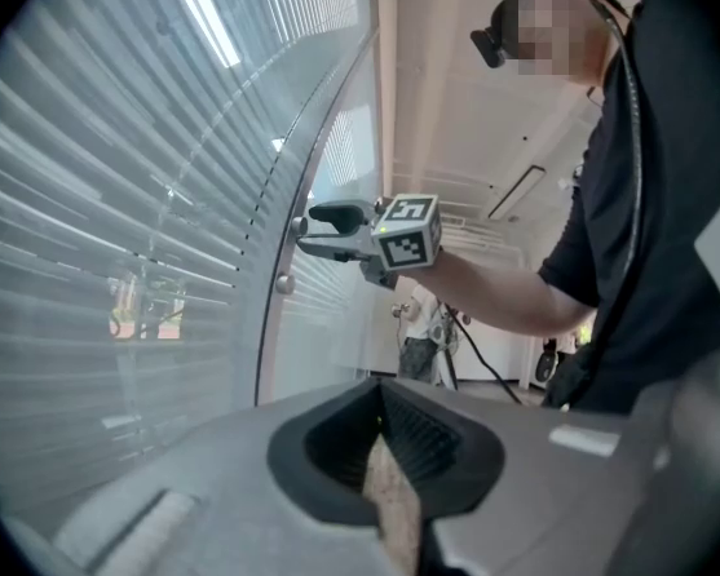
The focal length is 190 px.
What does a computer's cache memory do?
It keeps frequently used data close to the processor so that it can be reached faster.
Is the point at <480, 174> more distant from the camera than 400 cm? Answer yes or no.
no
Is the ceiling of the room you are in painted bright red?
No, the ceiling is a pale, whitish colour.
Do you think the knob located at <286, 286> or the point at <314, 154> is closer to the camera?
the knob located at <286, 286>
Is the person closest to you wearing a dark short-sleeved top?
Yes, the nearest person has on a dark short-sleeved top.
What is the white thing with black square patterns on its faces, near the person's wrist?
It is a cube covered in printed fiducial markers, attached to a hand-held gripper.
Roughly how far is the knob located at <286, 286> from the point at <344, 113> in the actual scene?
56.0 cm
